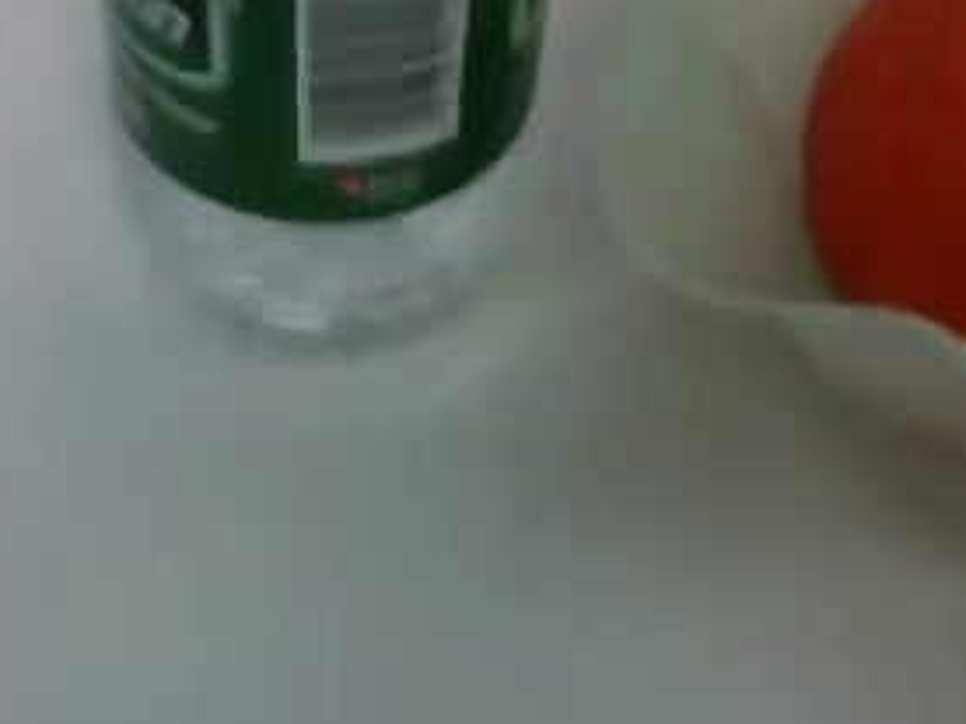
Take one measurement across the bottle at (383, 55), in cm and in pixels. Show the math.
Actual size ≈ 5.4 cm
Edge pixels: (113, 55), (537, 55)
Size in pixels = 537 - 113 = 424 px
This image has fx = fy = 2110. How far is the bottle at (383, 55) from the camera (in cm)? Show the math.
Distance from the camera = focal length · actual size / size in pixels = 2110 · 5.4 / 424 = 26.9 cm
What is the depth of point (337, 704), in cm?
27.5
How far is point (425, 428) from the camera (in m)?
0.299
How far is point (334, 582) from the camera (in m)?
0.285
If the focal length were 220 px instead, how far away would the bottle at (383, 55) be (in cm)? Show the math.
Distance from the camera = focal length · actual size / size in pixels = 220 · 5.4 / 424 = 2.8 cm
